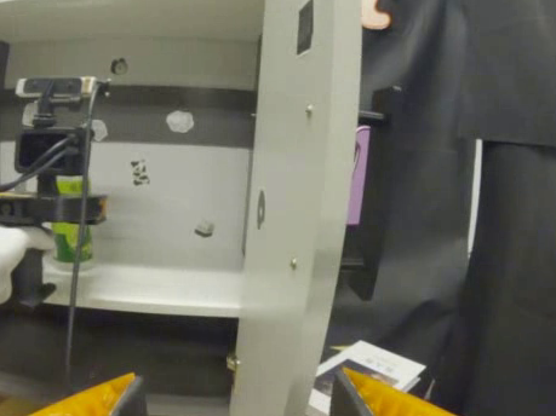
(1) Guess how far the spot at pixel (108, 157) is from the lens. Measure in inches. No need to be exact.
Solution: 27 in
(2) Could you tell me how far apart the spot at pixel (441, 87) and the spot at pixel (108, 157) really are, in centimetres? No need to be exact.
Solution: 93 cm
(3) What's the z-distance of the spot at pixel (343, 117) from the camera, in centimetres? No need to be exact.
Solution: 19 cm
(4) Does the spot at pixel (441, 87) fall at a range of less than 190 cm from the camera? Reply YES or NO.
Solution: YES
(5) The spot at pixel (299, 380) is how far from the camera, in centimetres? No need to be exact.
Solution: 22 cm
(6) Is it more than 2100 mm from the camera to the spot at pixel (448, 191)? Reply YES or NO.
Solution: NO
